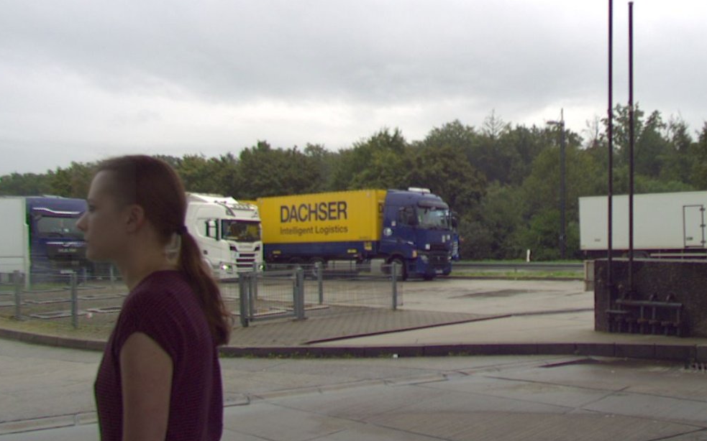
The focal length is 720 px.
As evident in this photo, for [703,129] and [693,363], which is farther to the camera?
[703,129]

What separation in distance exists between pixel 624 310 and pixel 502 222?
43513 millimetres

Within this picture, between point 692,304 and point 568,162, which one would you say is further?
point 568,162

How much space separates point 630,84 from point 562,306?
831cm

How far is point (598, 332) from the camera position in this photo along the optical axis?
10.3 metres

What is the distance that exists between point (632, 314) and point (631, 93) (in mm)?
3091

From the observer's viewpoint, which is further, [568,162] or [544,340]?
[568,162]

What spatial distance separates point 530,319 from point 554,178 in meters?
35.8

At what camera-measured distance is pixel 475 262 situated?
164 ft

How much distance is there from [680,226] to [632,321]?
2766 centimetres

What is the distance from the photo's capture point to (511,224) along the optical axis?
5231cm

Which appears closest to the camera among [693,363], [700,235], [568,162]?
[693,363]

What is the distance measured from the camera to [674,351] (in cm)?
870

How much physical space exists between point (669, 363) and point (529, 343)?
1831 millimetres

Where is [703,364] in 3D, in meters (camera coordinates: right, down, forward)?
(4.35, 1.75, 8.40)

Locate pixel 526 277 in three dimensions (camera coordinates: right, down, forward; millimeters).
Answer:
(7562, 2415, 30449)

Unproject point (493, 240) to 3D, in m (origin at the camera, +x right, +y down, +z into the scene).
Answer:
(10.33, 1.40, 51.89)

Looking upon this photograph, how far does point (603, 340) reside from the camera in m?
9.50

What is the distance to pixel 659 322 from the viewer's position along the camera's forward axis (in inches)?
372

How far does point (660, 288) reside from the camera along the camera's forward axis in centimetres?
964

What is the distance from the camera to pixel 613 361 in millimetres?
8847

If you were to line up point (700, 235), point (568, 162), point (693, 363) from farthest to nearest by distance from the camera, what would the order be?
point (568, 162)
point (700, 235)
point (693, 363)

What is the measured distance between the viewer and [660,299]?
962cm
